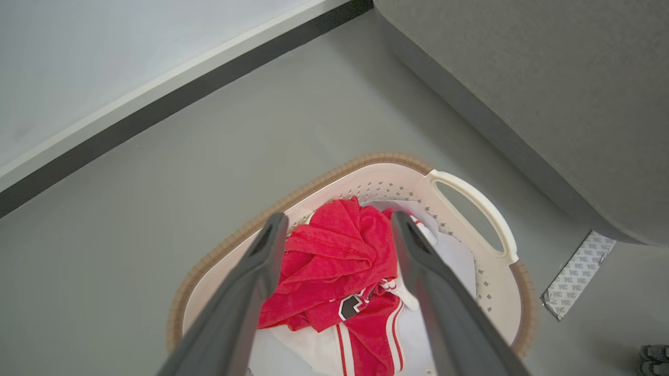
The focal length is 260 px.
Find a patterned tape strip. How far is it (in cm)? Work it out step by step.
Location: (578, 274)
Edges: (565, 264), (589, 282)
Span in the image = sqrt((589 - 565)^2 + (282 - 264)^2) = 30 px
True span: about 4.6 cm
Distance = focal length * true span / span in the image = 260 * 4.6 / 30 = 39.9 cm
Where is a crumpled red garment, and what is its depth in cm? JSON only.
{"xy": [334, 260], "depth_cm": 26.9}
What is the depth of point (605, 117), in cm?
24.2
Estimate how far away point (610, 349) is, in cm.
34.1
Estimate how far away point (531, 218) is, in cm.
40.5
